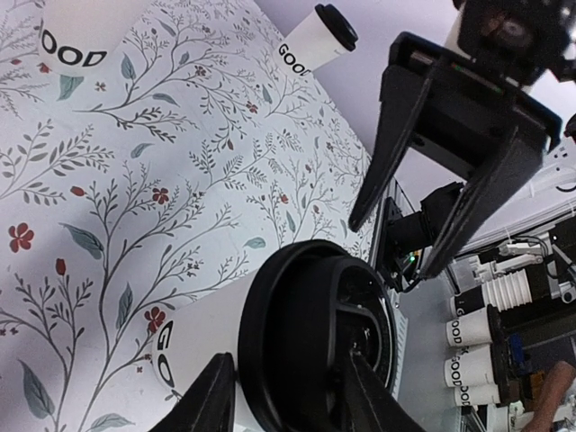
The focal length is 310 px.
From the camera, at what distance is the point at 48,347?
0.12 m

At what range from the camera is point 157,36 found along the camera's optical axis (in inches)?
10.44

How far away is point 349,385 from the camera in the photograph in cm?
7.7

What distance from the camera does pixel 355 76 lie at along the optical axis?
22.62 inches

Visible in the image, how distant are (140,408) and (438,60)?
0.25 m

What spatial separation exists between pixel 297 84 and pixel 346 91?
173 millimetres

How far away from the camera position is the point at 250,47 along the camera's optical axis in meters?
0.40

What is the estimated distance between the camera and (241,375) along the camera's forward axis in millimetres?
85

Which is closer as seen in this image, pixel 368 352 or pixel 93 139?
pixel 368 352

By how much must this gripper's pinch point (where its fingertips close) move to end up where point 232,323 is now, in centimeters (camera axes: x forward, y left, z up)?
(1.1, 1.9, 1.1)

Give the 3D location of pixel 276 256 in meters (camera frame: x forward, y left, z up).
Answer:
(0.108, 0.003, -0.016)

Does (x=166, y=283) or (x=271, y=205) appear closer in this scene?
(x=166, y=283)

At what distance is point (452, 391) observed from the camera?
0.52 metres

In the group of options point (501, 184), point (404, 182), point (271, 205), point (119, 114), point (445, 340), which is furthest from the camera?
point (404, 182)

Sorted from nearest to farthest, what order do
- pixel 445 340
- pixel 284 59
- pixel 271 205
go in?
1. pixel 271 205
2. pixel 284 59
3. pixel 445 340

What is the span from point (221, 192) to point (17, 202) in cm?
16.3

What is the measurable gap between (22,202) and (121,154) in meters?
0.08

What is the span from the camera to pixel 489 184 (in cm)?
11.1

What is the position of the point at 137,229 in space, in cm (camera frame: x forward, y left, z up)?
(18.6, 9.8, -1.2)

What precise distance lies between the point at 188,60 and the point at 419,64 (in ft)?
0.81

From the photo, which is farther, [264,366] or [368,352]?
[368,352]

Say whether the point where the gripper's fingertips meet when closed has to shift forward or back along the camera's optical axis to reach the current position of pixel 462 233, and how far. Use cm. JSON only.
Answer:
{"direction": "forward", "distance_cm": 2.3}

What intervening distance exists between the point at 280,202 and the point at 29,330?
249 mm

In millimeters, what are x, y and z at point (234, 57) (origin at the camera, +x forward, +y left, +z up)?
(358, 66, 199)

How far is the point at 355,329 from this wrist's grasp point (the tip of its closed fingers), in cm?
3.3

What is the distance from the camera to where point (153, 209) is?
0.20 m

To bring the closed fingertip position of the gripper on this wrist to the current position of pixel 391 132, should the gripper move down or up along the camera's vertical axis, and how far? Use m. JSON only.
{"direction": "up", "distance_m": 0.087}
